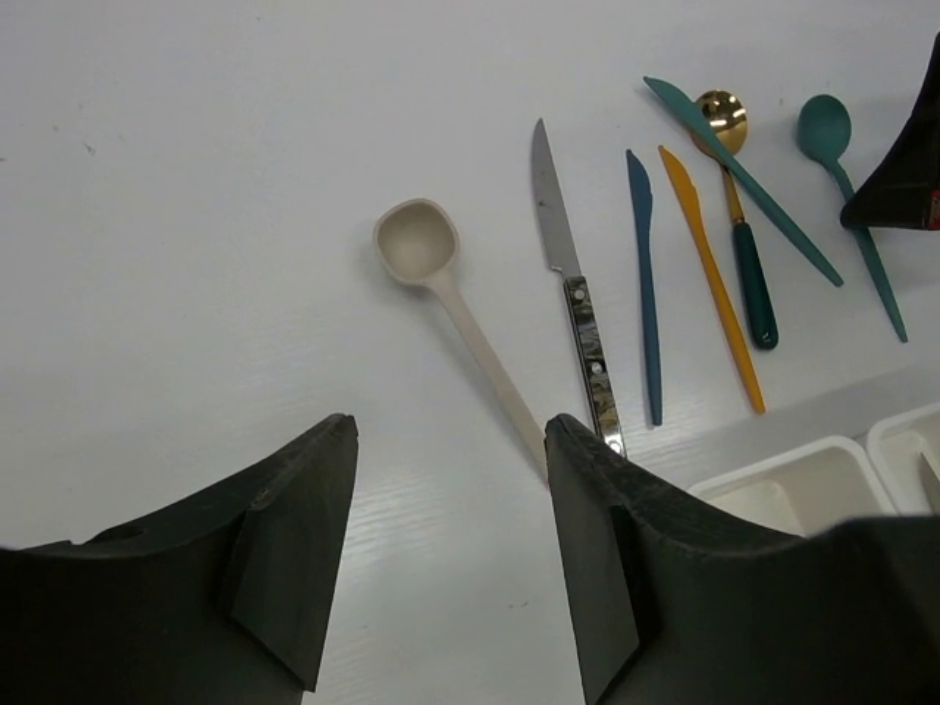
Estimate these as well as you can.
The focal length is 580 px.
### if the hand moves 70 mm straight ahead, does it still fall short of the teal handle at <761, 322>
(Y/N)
Y.

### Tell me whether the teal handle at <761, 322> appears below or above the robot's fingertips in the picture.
Above.

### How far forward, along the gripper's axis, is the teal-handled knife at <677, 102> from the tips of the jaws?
30.2 cm.

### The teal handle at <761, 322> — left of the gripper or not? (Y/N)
N.

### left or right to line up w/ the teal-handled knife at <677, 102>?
Right.

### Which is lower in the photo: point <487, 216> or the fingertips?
The fingertips.

